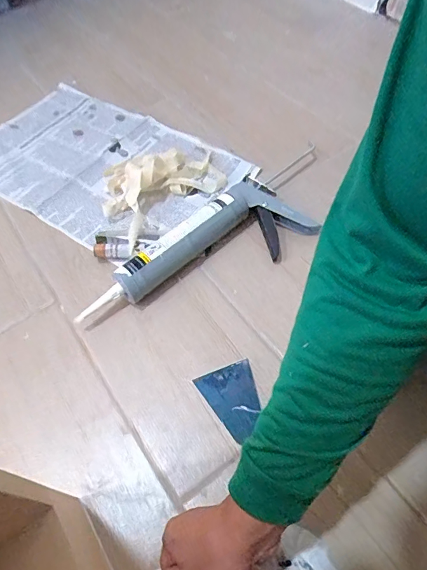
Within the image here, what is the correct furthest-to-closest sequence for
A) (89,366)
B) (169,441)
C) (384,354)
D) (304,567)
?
(89,366)
(169,441)
(304,567)
(384,354)

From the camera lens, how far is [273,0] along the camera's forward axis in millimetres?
1161

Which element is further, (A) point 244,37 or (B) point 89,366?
(A) point 244,37

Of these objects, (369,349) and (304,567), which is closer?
(369,349)

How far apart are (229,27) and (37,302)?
92.9 cm

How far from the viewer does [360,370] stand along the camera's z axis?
1.013ft

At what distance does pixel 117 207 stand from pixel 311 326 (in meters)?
0.450

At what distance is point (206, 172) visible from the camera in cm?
73.9

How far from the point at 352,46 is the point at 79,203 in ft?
2.616

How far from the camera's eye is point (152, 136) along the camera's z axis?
820 mm

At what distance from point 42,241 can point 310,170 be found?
1.574 ft

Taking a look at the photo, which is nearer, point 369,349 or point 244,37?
point 369,349

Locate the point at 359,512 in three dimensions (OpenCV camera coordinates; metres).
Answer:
(0.157, 0.244, 0.440)

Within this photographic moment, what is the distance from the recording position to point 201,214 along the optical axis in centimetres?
63.2

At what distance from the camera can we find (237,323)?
569 millimetres

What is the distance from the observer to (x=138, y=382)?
1.750 feet

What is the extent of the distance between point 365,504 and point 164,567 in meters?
0.221

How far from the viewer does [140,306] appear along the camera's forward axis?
593 millimetres

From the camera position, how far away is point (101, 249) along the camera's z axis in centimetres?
62.6

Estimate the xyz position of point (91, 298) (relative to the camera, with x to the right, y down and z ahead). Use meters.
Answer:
(-0.179, 0.020, 0.602)

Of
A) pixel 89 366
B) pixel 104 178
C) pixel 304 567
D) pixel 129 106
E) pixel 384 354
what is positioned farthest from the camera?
pixel 129 106

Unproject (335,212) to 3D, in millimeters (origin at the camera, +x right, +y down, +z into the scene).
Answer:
(97, -57, 325)

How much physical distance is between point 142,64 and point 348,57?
0.512 meters
